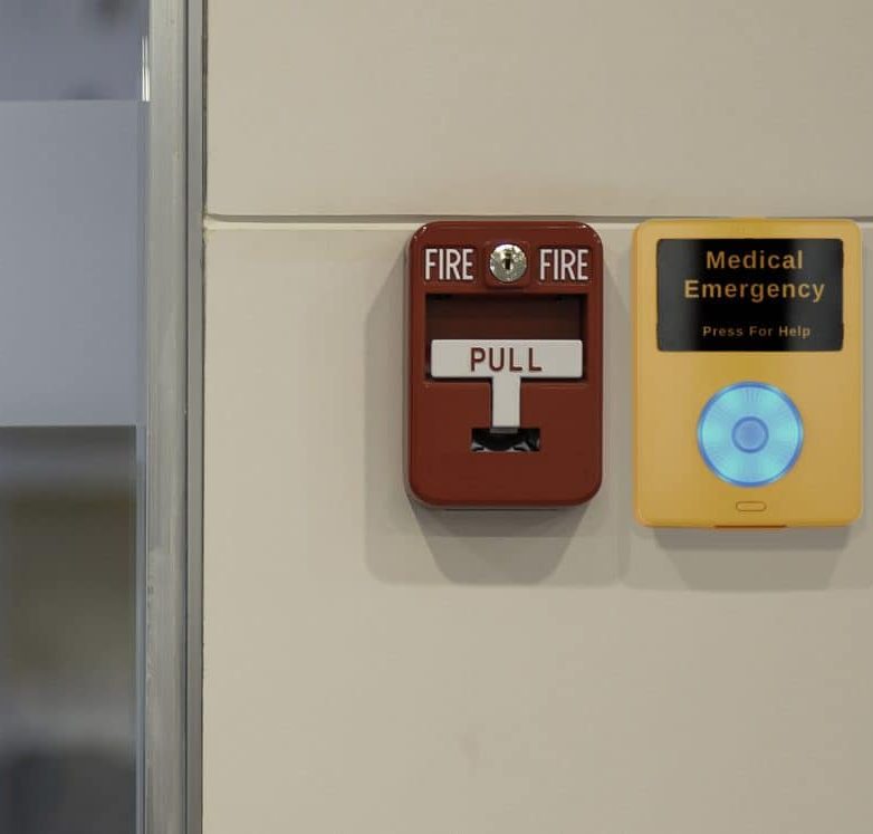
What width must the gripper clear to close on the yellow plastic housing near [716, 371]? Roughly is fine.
approximately 4 inches
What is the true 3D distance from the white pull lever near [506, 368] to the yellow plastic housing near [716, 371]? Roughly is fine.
approximately 4 inches
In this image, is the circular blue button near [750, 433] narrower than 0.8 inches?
no
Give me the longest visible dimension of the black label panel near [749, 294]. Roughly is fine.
approximately 3 inches
